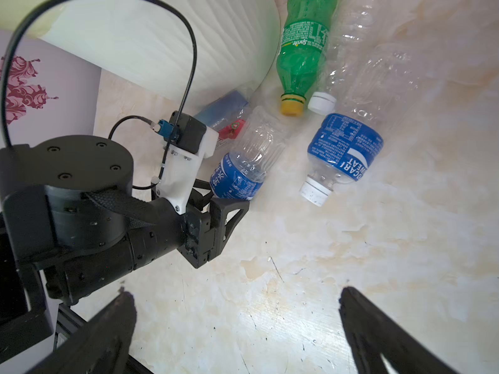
Down or up — which way should the gripper shift in the frame to approach the green bottle located at (310,13)? -> Up.
Horizontally, is the gripper on the left of the green bottle located at (310,13)? Return a boolean. -> True
Seen in this image, does the gripper lie right or left of the blue-labelled bottle located at (347,142)? -> Left.
